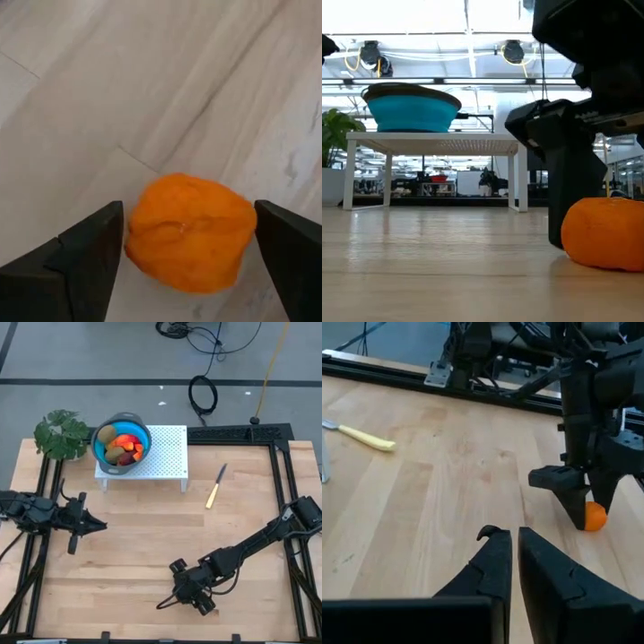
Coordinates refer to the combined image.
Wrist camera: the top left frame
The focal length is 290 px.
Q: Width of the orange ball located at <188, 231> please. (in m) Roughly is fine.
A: 0.04 m
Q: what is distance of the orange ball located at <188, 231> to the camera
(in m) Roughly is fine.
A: 0.08 m
